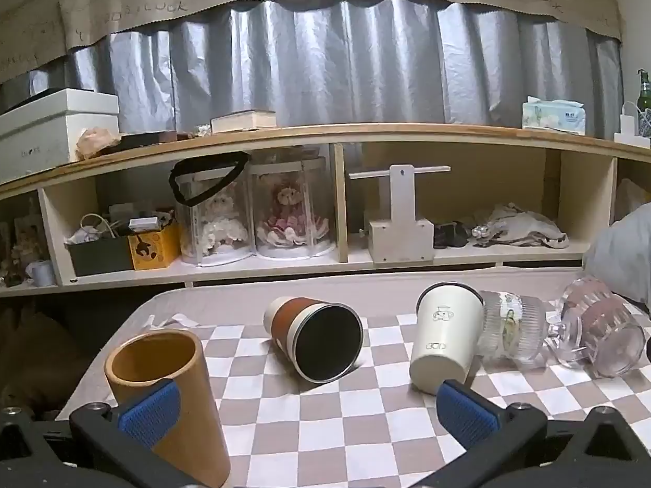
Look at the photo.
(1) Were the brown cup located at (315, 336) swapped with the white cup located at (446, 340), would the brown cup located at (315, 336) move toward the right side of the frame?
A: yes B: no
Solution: A: yes
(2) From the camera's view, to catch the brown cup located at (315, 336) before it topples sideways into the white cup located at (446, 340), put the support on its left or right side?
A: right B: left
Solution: A: right
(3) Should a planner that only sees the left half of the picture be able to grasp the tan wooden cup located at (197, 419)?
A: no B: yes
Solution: B: yes
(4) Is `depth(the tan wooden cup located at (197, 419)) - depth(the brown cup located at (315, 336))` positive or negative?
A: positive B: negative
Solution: B: negative
